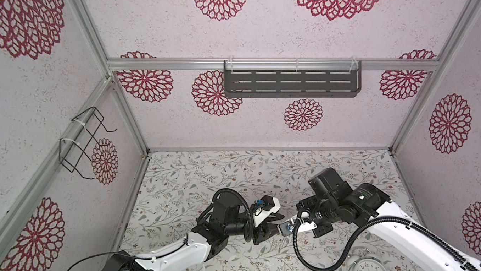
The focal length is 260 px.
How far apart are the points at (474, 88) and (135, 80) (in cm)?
116.1
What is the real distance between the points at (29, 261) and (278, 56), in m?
0.95
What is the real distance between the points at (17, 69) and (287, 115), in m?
0.88
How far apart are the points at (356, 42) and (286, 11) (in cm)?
26.6
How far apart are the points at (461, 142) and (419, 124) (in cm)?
24.3
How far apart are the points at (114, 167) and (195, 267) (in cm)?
51.3
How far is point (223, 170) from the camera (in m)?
1.16
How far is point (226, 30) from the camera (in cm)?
87.3
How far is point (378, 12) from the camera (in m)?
0.83
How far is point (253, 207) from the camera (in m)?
0.75
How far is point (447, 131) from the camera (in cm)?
94.9
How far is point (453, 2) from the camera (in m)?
0.81
